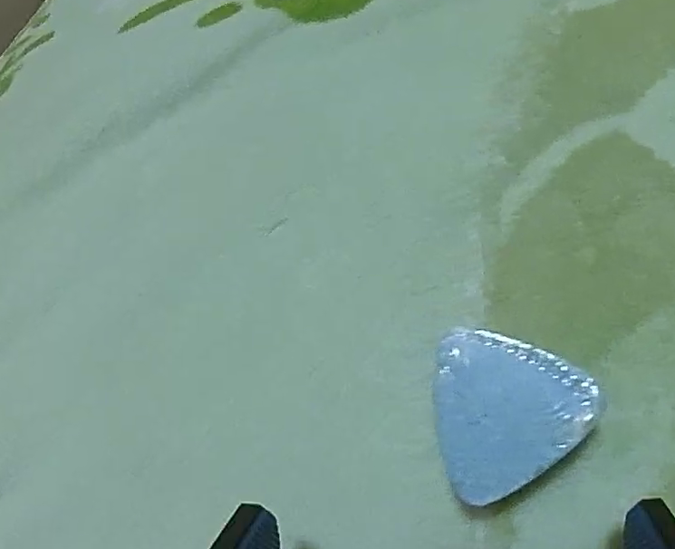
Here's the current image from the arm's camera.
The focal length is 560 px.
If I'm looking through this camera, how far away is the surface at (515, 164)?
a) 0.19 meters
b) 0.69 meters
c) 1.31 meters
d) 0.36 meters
a
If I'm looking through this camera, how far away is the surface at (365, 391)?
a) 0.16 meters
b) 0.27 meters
a
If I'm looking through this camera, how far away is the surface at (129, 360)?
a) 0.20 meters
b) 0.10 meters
a
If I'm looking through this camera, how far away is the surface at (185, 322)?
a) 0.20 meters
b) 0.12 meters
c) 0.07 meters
a
